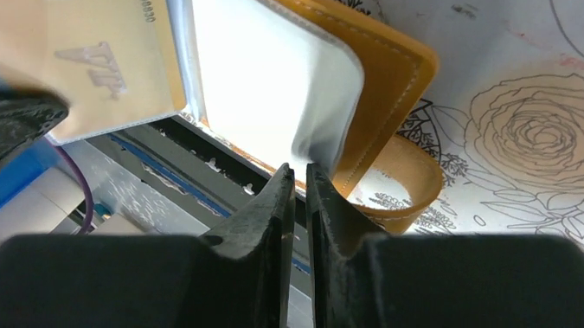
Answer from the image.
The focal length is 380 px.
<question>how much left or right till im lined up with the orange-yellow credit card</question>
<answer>Left: 6.9 cm</answer>
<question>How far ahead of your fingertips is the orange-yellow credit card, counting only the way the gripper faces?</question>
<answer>1.1 cm</answer>
